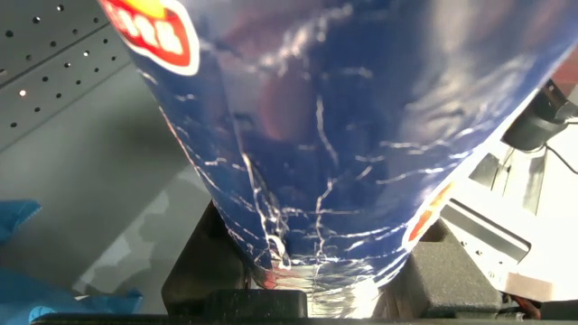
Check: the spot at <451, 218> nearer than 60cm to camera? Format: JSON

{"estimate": true}

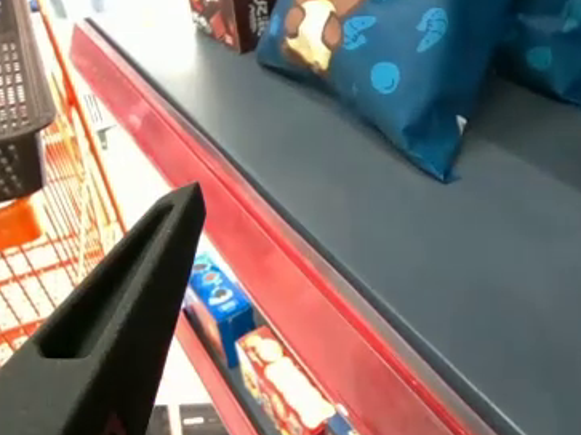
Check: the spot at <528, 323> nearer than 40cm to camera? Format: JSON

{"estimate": true}

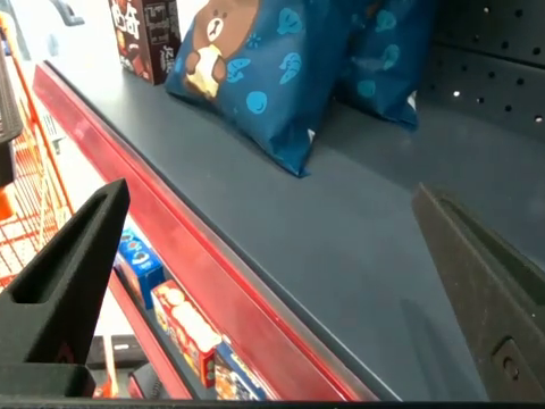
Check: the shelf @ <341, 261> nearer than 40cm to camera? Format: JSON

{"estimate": true}

